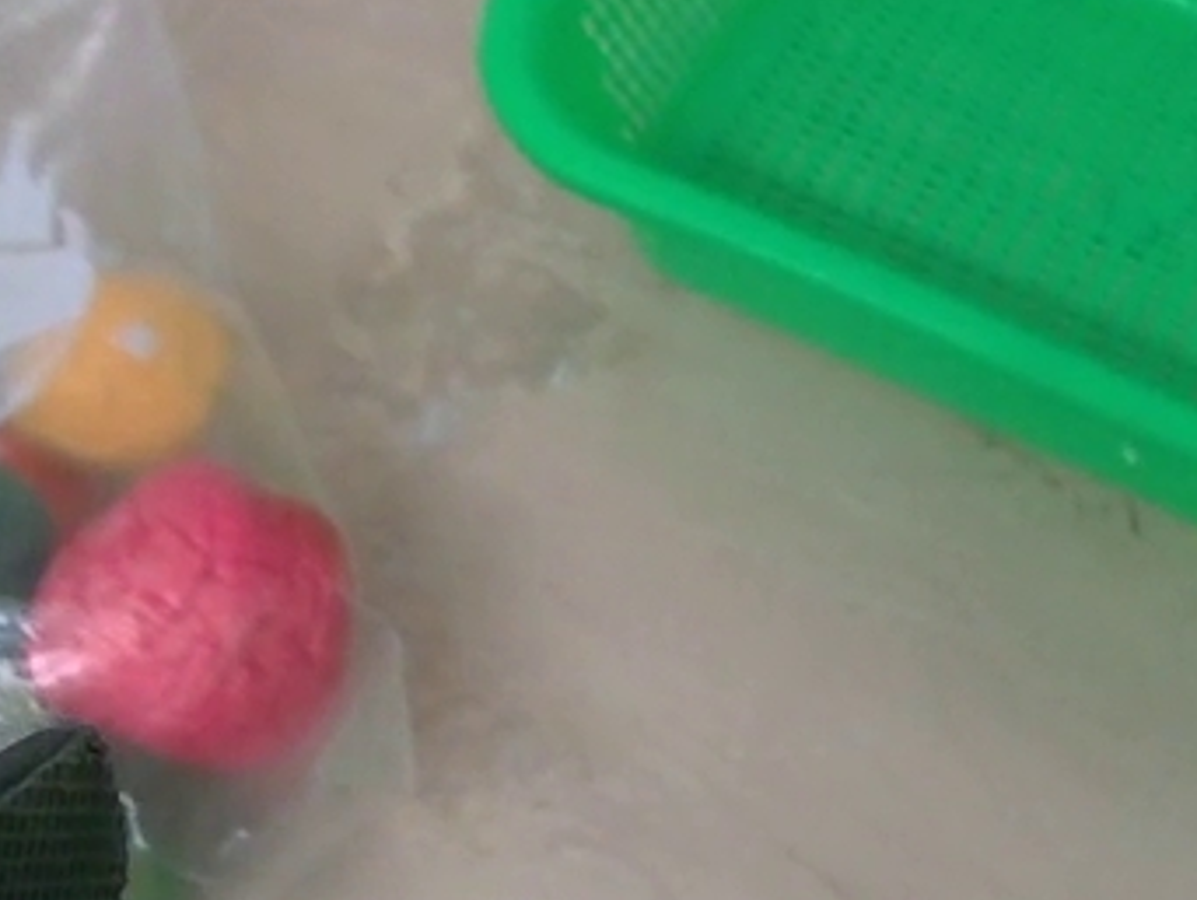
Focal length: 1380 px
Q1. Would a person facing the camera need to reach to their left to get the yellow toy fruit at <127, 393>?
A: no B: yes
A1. A

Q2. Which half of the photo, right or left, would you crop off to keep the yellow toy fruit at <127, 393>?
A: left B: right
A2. B

